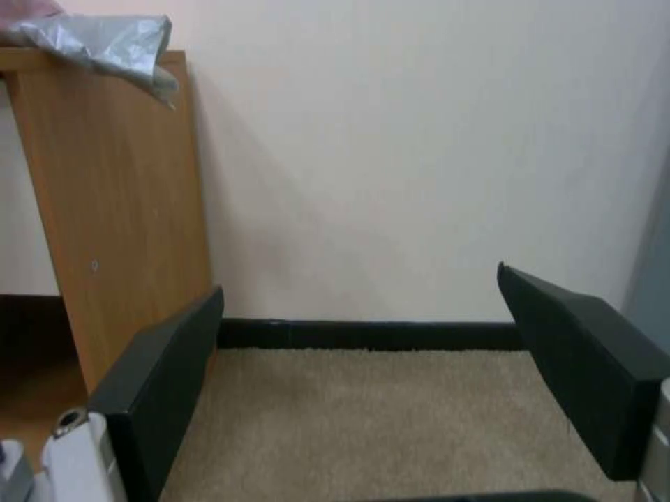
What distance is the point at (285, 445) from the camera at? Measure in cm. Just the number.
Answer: 56.4
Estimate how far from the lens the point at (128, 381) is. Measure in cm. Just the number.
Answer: 7.9
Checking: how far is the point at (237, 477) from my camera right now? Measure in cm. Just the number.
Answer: 51.9
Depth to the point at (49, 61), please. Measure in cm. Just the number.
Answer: 28.9
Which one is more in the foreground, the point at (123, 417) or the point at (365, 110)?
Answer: point at (123, 417)
